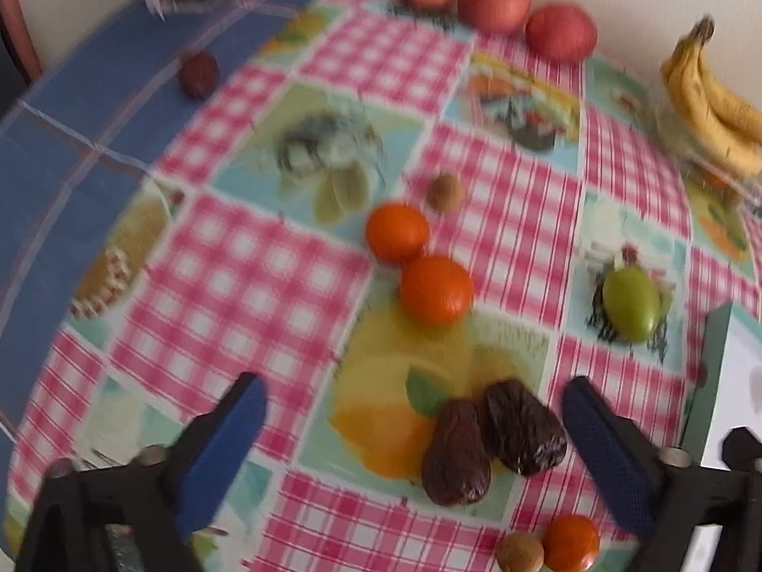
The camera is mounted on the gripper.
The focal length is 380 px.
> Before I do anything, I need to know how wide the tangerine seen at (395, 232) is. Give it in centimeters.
around 3.4 centimeters
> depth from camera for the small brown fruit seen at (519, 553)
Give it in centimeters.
around 14.7 centimeters
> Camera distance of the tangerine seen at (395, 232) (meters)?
around 0.199 meters
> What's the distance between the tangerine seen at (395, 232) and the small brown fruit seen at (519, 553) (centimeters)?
around 18.3 centimeters
